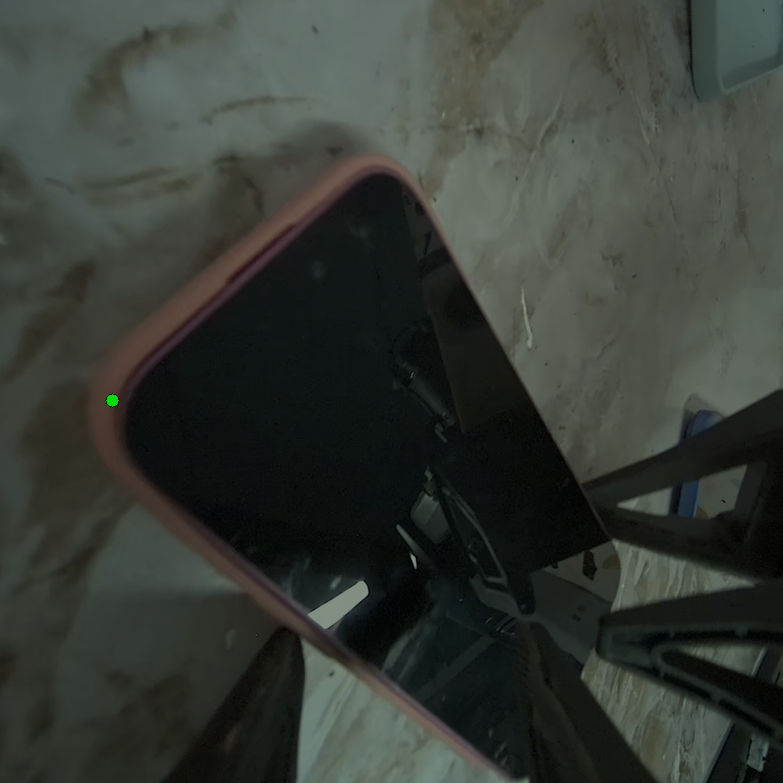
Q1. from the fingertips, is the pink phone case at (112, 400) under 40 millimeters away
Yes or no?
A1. no

